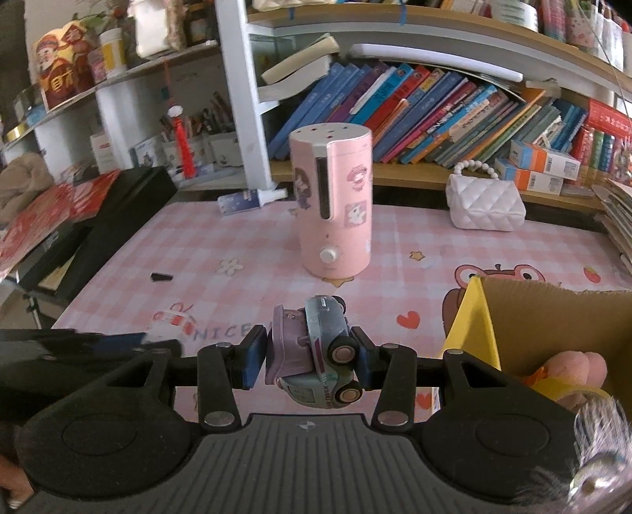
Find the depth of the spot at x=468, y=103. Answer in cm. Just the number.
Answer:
39.6
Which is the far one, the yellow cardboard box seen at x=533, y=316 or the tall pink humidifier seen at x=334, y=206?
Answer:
tall pink humidifier
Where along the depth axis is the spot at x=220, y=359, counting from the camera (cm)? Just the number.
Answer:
8.3
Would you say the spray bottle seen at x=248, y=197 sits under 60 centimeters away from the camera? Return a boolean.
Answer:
true
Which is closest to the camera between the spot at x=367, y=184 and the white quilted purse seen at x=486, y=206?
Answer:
spot at x=367, y=184
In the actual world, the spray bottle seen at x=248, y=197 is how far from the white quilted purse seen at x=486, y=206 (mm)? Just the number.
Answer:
370
